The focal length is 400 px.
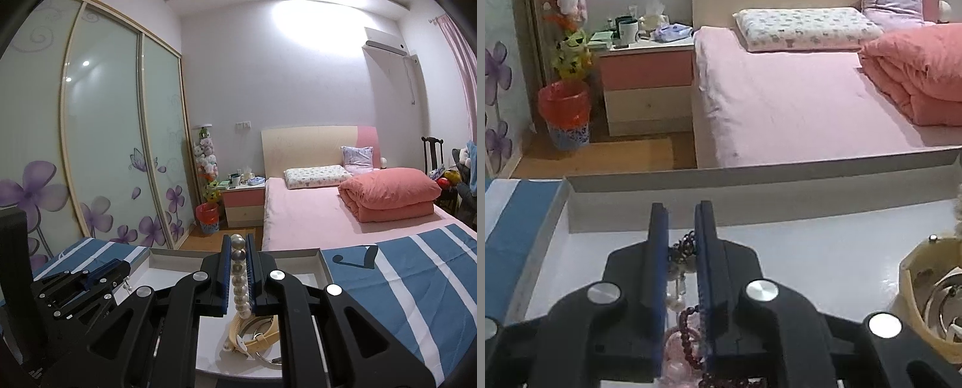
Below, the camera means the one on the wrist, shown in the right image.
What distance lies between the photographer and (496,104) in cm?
148.4

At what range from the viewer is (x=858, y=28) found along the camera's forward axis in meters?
1.611

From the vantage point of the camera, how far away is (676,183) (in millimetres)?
281

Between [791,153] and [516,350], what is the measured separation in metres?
0.930

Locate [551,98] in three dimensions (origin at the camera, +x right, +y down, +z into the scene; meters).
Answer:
(-0.817, -0.436, 1.737)

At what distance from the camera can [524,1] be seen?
170.0 centimetres

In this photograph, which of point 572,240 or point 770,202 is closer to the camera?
point 572,240

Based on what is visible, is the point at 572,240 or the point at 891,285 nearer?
the point at 891,285

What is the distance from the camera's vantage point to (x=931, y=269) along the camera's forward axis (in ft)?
0.694

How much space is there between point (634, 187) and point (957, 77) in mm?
1031

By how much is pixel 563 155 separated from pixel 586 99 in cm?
28.6

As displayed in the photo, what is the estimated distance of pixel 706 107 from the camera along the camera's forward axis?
4.265 ft

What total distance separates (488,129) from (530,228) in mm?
1426

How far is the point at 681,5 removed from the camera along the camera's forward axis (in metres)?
1.900

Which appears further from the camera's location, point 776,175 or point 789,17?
point 789,17

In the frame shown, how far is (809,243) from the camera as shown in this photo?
26.6 cm

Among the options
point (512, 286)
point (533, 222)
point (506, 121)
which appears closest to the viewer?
point (512, 286)

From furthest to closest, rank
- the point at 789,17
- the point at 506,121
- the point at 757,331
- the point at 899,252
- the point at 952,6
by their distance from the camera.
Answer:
the point at 952,6 > the point at 789,17 > the point at 506,121 > the point at 899,252 > the point at 757,331

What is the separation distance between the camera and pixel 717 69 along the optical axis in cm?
144.1

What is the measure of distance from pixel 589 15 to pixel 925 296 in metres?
2.097

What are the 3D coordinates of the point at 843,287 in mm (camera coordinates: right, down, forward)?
(73, 59, 233)

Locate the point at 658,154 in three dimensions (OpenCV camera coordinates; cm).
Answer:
(-29.2, -17.6, 178.7)

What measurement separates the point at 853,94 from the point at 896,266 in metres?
1.114
